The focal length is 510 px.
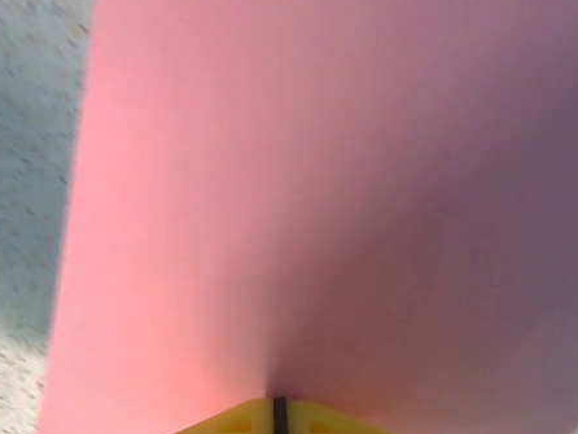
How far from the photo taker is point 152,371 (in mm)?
143

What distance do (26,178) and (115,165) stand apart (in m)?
0.04

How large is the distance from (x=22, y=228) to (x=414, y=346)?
0.14 metres

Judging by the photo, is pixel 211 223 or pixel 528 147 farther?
pixel 211 223

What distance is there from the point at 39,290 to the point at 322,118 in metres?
0.12

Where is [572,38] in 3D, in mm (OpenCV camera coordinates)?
(46, -29, 85)

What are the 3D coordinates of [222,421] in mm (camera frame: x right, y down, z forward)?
(-10, 32, 78)

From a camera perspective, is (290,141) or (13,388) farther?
(13,388)

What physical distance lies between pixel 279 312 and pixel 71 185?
0.08m

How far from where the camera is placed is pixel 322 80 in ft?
0.35

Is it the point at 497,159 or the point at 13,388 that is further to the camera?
the point at 13,388

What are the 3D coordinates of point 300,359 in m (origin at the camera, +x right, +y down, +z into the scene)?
(0.002, 0.032, 0.114)

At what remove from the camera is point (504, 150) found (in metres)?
0.09

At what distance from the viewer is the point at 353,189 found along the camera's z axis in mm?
105

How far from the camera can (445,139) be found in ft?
0.32

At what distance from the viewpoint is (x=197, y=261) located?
128 mm

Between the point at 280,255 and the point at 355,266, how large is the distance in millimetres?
18

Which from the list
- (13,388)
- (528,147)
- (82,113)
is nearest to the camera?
(528,147)

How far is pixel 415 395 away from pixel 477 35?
7.1cm

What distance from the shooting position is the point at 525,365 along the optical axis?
0.316ft

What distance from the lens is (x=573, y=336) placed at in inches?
3.63

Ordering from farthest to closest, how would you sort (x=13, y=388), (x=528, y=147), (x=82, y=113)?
(x=13, y=388)
(x=82, y=113)
(x=528, y=147)

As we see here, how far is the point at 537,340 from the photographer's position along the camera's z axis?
95 millimetres
